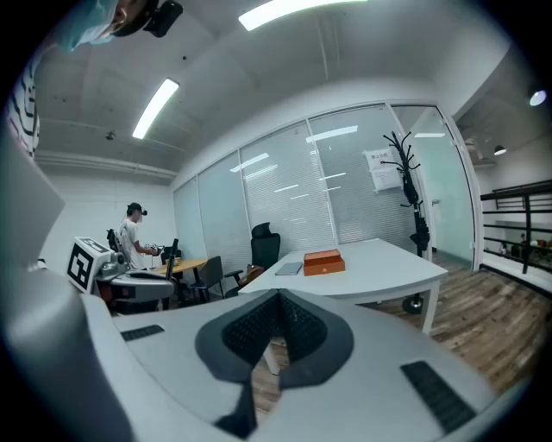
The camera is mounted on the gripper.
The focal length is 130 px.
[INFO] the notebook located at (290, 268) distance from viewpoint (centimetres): 90.5
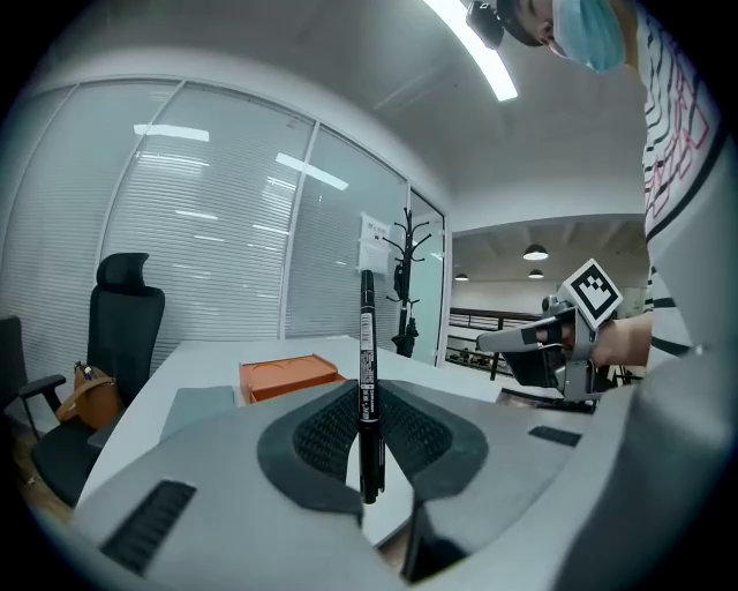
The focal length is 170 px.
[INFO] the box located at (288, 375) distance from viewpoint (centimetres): 41.5
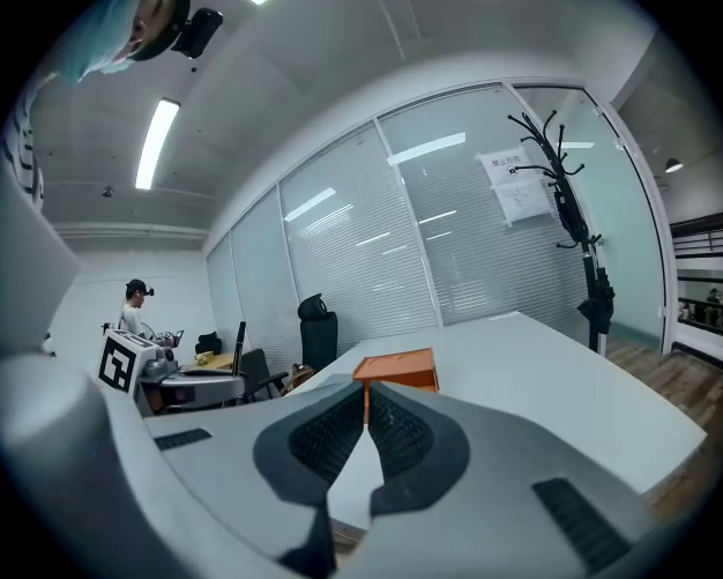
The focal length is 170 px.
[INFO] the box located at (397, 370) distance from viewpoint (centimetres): 47.1
